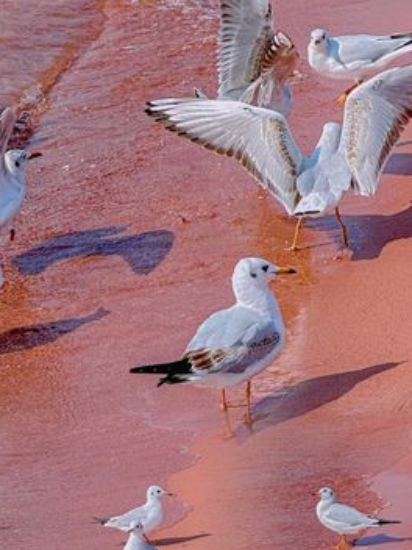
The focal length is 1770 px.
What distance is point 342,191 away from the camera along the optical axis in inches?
349

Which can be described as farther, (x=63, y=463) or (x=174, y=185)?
(x=174, y=185)

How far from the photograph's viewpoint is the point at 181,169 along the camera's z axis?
33.7ft

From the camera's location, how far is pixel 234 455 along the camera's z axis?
7282mm

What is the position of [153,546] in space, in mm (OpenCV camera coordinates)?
(-191, 991, 6521)

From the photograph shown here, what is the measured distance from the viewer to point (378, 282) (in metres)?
8.55

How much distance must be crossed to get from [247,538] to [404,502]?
607mm

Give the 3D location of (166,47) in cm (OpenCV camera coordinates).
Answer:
(-28, -157, 1214)

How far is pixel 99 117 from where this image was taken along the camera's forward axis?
11158 millimetres

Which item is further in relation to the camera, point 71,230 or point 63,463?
point 71,230

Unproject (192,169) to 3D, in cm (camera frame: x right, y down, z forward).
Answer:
(-8, -61, 1028)

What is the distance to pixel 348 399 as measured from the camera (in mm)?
7520

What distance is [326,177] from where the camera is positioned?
8.93 metres

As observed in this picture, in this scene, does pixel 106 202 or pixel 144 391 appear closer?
pixel 144 391

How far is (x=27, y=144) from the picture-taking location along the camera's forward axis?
1091 cm

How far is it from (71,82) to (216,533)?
5.70 m

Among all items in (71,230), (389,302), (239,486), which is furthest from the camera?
(71,230)

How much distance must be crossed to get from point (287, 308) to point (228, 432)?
3.89 feet

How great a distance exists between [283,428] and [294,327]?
3.13 feet

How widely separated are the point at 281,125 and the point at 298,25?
2989 millimetres

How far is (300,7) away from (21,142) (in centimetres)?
244

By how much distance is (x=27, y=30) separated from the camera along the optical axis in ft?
42.1

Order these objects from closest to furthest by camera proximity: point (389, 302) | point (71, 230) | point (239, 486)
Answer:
1. point (239, 486)
2. point (389, 302)
3. point (71, 230)
